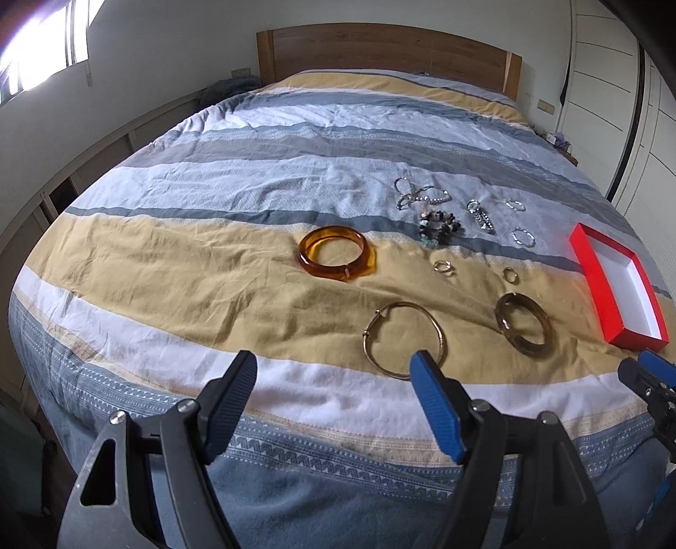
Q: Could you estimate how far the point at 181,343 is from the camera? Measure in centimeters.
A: Around 20.2cm.
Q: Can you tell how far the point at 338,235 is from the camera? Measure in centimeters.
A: I'd estimate 29.0cm.
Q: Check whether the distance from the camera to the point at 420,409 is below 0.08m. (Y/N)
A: N
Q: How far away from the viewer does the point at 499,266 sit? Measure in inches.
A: Around 10.5in.
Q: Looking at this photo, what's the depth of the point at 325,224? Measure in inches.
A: That's 12.0in.
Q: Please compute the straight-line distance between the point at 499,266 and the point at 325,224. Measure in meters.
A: I'd say 0.219m.
